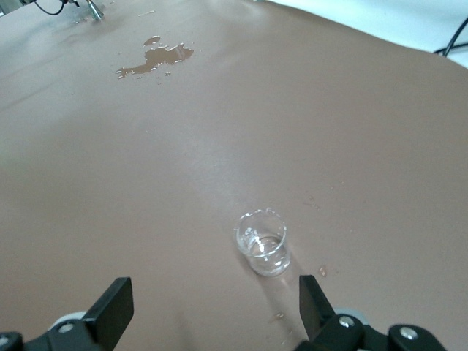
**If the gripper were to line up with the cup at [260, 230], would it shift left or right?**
Confirmed: right.

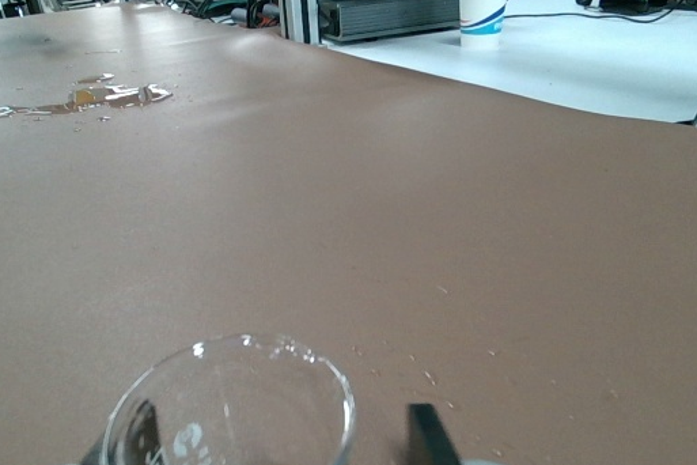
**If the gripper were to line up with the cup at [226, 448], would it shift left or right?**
Confirmed: left.

